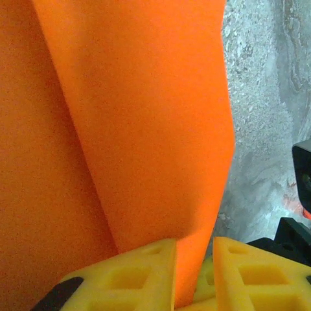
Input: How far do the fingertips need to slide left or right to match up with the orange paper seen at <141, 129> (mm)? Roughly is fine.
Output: Left: 14 millimetres.
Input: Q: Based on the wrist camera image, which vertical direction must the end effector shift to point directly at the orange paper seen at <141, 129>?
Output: Up.
